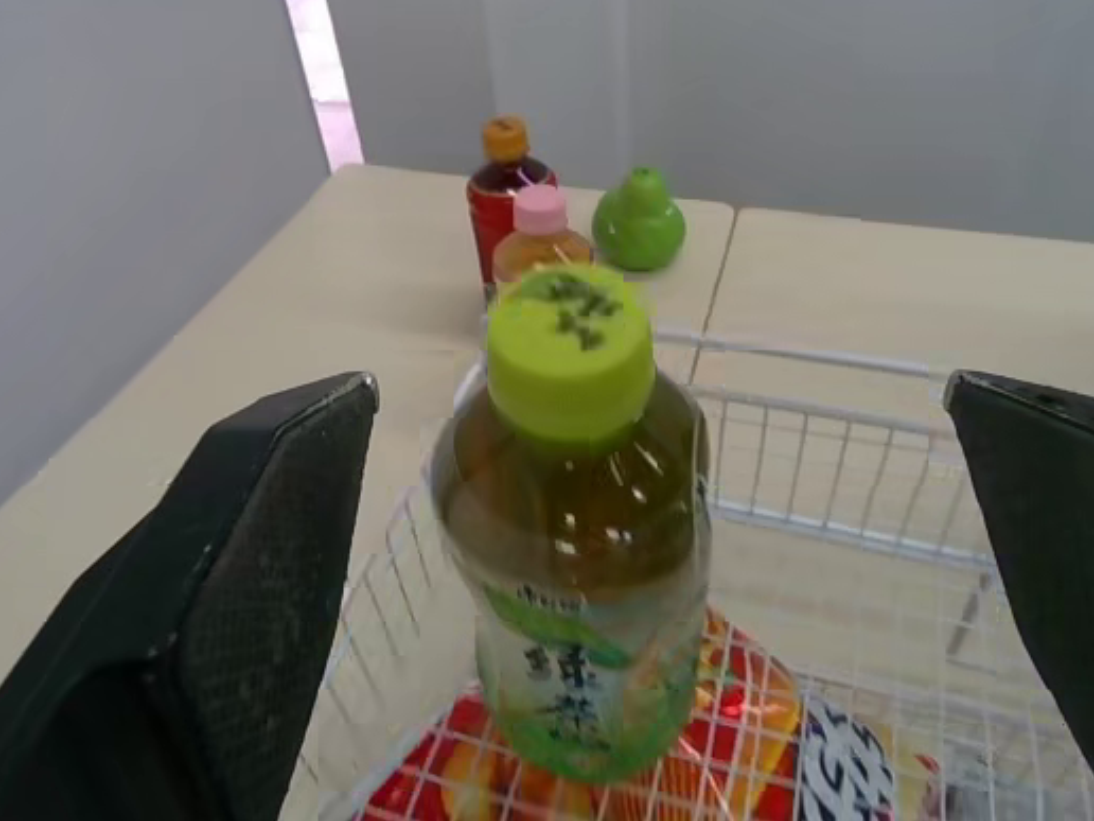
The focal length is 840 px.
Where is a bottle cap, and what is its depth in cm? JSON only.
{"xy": [569, 336], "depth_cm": 14.6}
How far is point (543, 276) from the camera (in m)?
0.160
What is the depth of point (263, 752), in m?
0.068
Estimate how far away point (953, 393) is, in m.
0.101
